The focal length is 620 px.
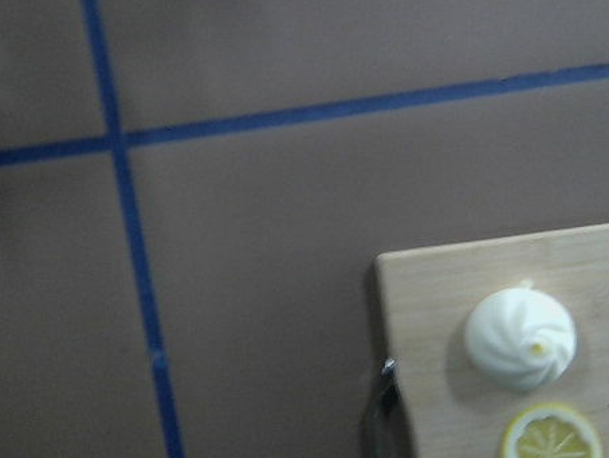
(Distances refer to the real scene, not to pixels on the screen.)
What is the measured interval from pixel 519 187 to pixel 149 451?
10.90 inches

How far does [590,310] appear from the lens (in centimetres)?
36.8

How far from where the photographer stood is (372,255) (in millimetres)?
380

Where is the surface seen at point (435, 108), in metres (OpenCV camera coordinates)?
(0.079, -0.073, 0.380)

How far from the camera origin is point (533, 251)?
367 mm

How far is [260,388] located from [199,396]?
3.8 cm

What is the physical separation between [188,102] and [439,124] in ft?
0.498

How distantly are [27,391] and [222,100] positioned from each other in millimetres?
210

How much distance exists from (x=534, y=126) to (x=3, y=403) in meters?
0.362

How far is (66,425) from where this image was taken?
37.4 cm

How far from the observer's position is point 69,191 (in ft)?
1.222

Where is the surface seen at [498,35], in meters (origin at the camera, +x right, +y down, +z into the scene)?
(0.118, -0.117, 0.381)

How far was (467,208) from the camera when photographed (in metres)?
0.381

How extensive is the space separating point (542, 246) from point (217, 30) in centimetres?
23.1

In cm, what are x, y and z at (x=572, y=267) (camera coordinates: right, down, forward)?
(15.8, 2.3, 36.8)

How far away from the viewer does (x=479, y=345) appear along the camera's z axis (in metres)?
0.343

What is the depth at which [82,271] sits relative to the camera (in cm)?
37.3

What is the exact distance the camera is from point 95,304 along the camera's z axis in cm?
37.4
